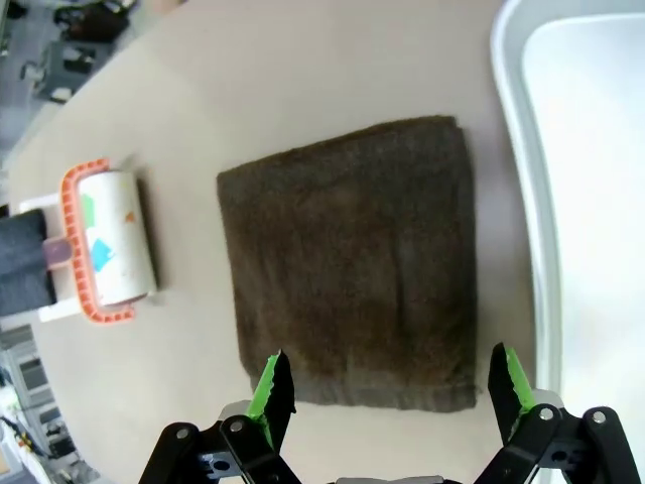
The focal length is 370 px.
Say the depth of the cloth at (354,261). ~20.7 cm
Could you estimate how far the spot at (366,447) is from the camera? ~23.3 cm
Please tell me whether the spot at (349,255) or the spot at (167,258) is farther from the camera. the spot at (167,258)
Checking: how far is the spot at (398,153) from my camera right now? ~18.5 cm
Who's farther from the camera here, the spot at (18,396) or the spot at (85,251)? the spot at (18,396)
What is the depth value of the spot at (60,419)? ~146.9 cm
